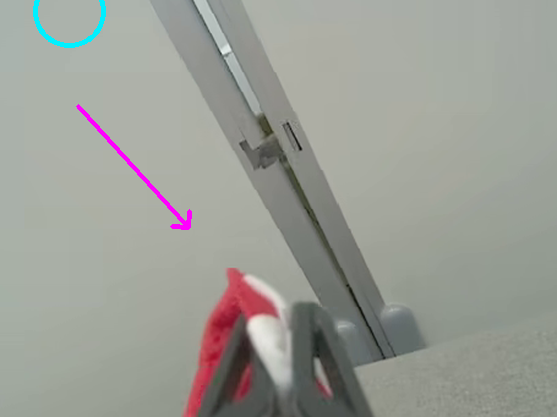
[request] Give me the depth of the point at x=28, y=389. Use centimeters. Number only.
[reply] 91.8
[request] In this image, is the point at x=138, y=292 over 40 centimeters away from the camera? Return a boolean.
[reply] True
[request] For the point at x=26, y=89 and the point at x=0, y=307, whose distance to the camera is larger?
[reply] point at x=0, y=307
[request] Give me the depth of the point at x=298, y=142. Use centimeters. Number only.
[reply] 67.1
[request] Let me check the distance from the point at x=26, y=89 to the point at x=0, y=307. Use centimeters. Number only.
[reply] 33.9
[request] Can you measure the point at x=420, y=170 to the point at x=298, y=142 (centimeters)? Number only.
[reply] 13.5
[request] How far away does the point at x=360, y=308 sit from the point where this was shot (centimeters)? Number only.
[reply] 75.8
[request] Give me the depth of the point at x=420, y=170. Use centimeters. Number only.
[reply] 66.4
